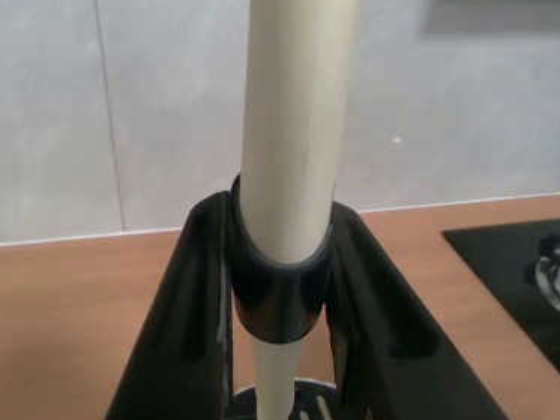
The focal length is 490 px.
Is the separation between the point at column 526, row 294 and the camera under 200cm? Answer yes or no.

Yes.

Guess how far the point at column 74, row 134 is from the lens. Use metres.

0.646m.

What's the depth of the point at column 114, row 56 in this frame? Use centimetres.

60.0cm.

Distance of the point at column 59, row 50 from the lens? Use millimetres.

578mm.

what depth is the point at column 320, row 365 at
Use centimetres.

52.5cm.

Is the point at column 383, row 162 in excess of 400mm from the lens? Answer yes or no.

Yes.

